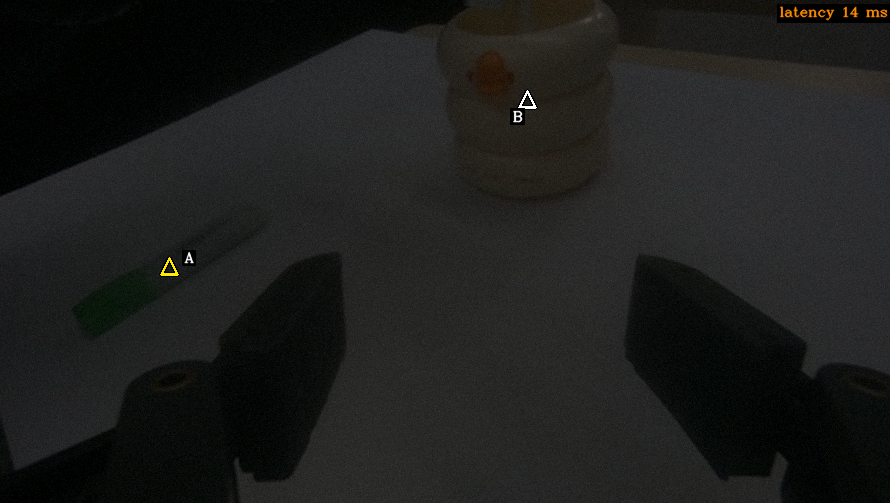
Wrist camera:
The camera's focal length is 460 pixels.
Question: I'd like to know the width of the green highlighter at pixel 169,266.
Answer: Best guess: 2.1cm.

